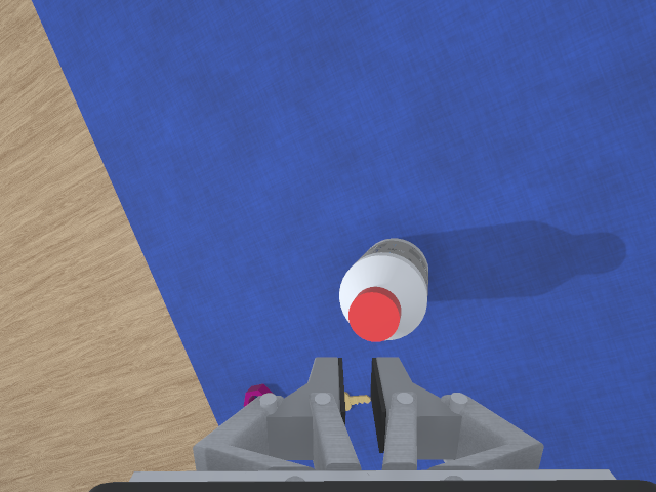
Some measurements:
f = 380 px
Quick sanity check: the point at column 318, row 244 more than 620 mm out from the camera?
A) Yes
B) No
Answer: B
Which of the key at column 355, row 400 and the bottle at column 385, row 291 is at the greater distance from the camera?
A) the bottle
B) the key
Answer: B
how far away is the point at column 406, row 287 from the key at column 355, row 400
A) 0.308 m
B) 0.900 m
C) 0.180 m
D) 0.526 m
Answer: C
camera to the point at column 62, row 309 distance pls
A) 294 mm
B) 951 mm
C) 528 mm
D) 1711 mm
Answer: D
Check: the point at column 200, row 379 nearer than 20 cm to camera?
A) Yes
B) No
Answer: B
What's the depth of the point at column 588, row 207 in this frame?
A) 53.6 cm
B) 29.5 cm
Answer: B
